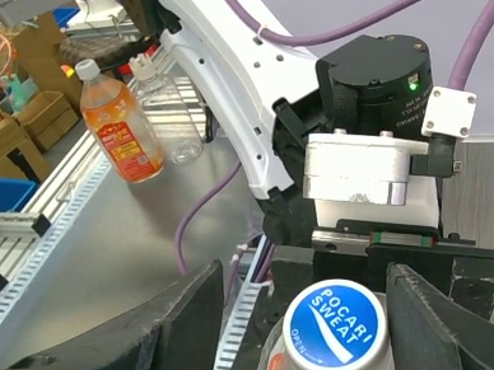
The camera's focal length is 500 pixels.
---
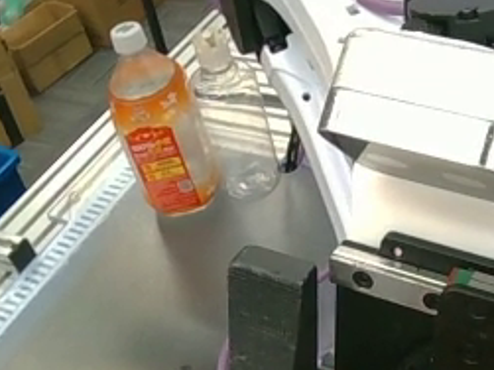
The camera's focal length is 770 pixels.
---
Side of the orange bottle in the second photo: left.
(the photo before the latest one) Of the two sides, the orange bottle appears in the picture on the left.
